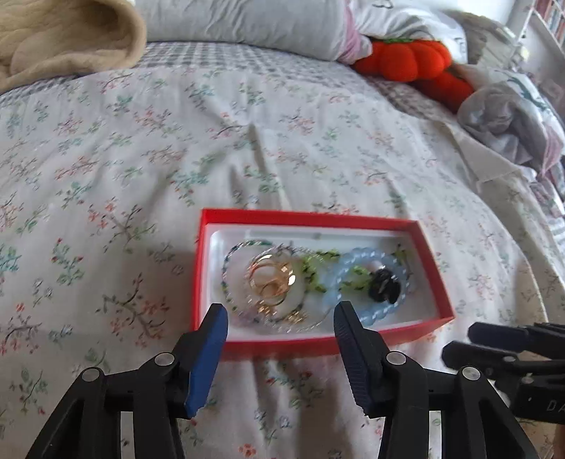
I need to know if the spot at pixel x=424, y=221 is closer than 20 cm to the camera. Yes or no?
no

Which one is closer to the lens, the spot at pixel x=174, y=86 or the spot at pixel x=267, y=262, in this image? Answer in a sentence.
Measured from the camera, the closer of the spot at pixel x=174, y=86 and the spot at pixel x=267, y=262 is the spot at pixel x=267, y=262.

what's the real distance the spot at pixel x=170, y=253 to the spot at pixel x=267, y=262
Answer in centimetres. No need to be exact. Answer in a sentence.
The spot at pixel x=170, y=253 and the spot at pixel x=267, y=262 sit about 9 cm from each other.

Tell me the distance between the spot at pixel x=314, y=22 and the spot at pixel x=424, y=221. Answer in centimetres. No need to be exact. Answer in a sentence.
The vector from the spot at pixel x=314, y=22 to the spot at pixel x=424, y=221 has a length of 57 cm.

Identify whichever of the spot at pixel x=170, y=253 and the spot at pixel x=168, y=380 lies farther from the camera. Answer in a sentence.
Comparing the spot at pixel x=170, y=253 with the spot at pixel x=168, y=380, the object at greater depth is the spot at pixel x=170, y=253.

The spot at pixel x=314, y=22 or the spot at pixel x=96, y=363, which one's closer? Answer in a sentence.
Comparing the spot at pixel x=96, y=363 and the spot at pixel x=314, y=22, the smaller distance from the camera belongs to the spot at pixel x=96, y=363.

